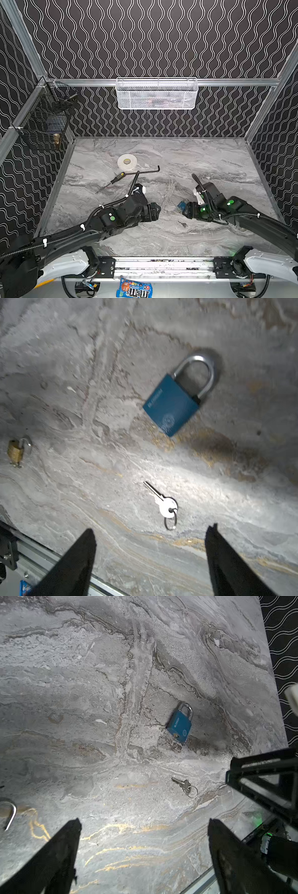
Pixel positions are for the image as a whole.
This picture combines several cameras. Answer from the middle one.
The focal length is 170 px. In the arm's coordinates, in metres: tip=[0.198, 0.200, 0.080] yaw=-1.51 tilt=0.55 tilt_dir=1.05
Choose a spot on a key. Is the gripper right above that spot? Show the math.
Key: pixel (162, 500)
Where the gripper would land: (183, 487)
Offset right in the picture ≈ -0.020 m
Offset up in the picture ≈ -0.018 m
Picture right, in the arm's axes = (cos(yaw), sin(yaw)) = (cos(-1.51), sin(-1.51)) = (0.061, -0.998)
Picture up, in the arm's axes = (-sin(yaw), cos(yaw)) = (0.998, 0.061)
Move = offset right × picture right + offset up × picture up = -0.020 × (0.061, -0.998) + (-0.018) × (0.998, 0.061) = (-0.019, 0.019) m
New position = tip + move = (0.198, 0.200) + (-0.019, 0.019) = (0.179, 0.219) m
Length of the move = √((-0.019)² + 0.019²) = 0.027 m
Lined up (within 0.02 m)? 0.027 ≥ 0.02, so no
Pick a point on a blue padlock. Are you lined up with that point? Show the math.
Blue padlock: pixel (172, 407)
Where the gripper would land: (183, 487)
Offset right in the picture ≈ -0.007 m
Offset up in the picture ≈ 0.069 m
Picture right, in the arm's axes = (cos(yaw), sin(yaw)) = (cos(-1.51), sin(-1.51)) = (0.061, -0.998)
Picture up, in the arm's axes = (-sin(yaw), cos(yaw)) = (0.998, 0.061)
Move = offset right × picture right + offset up × picture up = -0.007 × (0.061, -0.998) + 0.069 × (0.998, 0.061) = (0.068, 0.011) m
New position = tip + move = (0.198, 0.200) + (0.068, 0.011) = (0.266, 0.211) m
Length of the move = √(0.068² + 0.011²) = 0.069 m
Lined up (within 0.02 m)? 0.069 ≥ 0.02, so no
